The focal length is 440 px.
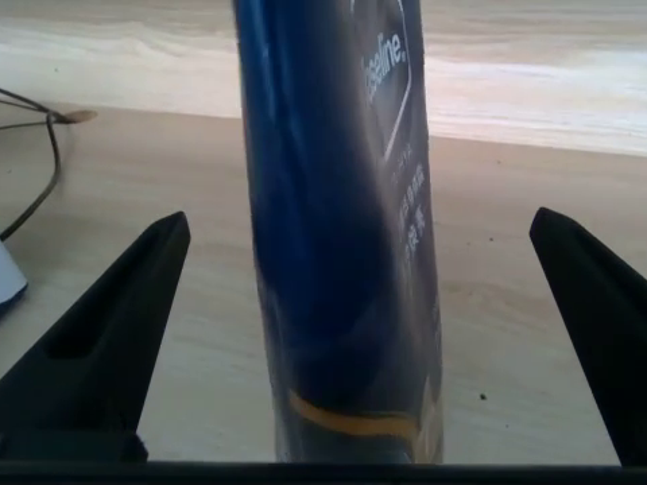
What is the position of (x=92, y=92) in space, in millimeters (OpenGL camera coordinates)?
(-296, 193, -573)

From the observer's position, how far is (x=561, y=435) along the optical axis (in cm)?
18.9

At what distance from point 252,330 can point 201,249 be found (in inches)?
3.49

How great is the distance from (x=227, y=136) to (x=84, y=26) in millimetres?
231

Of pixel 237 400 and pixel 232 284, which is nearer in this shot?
pixel 237 400

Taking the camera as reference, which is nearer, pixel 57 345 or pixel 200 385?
pixel 57 345

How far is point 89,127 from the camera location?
0.514 m

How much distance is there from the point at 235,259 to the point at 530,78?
0.280m

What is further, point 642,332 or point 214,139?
point 214,139

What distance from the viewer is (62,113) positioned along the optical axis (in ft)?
1.822

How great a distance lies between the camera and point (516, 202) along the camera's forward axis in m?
0.325

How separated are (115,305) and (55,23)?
587mm

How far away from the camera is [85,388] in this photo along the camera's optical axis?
71 millimetres

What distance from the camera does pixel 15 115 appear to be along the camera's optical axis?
56.2cm

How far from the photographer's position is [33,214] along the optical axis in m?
0.367

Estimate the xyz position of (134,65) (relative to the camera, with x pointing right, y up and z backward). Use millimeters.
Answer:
(-221, 208, -523)

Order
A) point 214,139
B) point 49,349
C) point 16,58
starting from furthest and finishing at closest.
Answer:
point 16,58 > point 214,139 > point 49,349

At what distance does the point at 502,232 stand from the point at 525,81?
0.150 metres

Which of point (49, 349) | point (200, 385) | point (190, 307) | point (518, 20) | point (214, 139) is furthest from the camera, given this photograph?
point (214, 139)

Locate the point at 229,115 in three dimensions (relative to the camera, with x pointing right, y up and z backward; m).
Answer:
(-0.106, 0.146, -0.510)

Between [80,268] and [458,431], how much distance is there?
258mm

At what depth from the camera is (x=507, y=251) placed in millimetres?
284

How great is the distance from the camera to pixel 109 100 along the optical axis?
0.567 m
